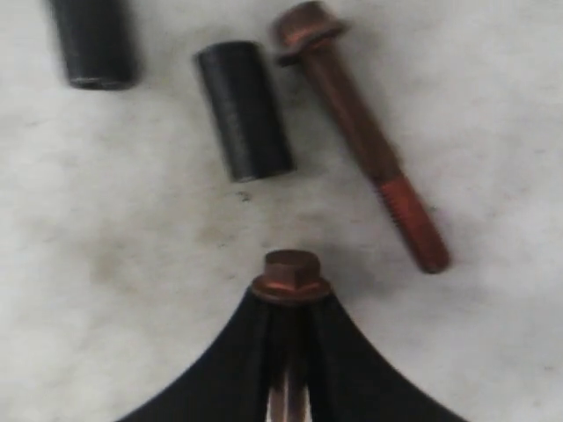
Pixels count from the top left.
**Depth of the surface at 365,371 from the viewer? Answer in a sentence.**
The surface at 365,371 sits about 75 mm away.

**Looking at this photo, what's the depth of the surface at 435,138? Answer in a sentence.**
That's 130 mm.

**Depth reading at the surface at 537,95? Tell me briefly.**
Depth: 124 mm.

